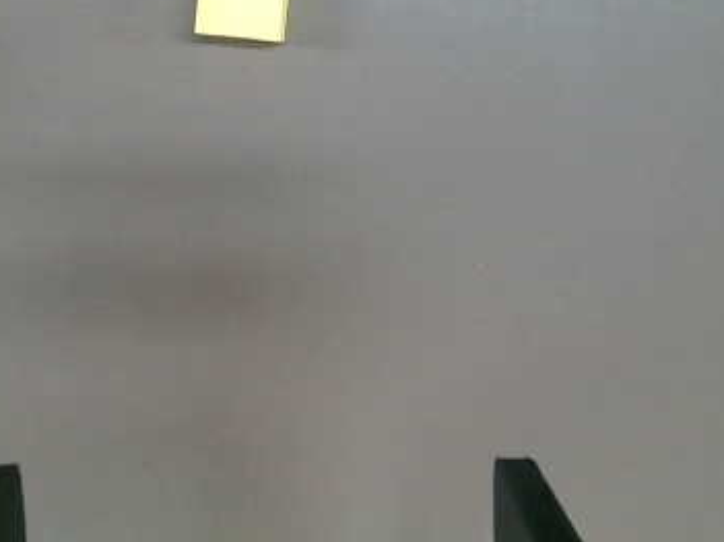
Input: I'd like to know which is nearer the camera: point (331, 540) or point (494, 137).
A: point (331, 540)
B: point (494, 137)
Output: B
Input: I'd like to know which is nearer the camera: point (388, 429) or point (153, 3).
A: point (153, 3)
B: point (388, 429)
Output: A
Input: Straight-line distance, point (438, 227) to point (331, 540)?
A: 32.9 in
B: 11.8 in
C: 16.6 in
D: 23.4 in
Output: B
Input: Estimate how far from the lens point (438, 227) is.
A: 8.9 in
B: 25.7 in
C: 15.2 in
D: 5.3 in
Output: B
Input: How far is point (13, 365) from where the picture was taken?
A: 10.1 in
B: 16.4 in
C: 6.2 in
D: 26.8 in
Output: D
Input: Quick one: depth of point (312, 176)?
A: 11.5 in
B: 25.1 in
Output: B
